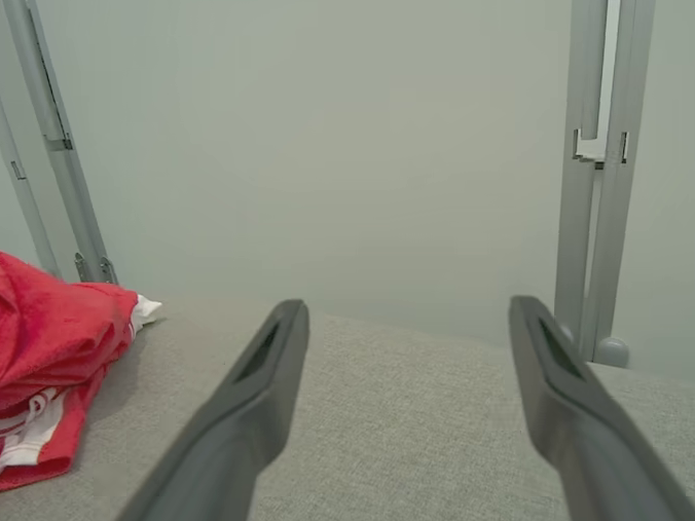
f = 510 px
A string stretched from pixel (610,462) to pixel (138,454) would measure 13 inches.
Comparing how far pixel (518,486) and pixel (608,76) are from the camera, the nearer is pixel (518,486).
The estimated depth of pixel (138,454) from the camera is 13 inches.
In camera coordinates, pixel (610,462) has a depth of 3 inches.
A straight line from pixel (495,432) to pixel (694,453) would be 4 inches long.
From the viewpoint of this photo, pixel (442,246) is 29 inches away.
